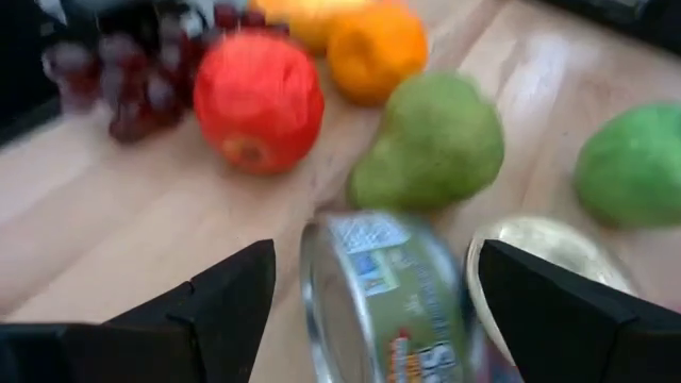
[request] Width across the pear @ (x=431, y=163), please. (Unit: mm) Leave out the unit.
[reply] 67
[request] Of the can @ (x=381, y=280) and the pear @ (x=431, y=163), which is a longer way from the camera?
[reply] pear
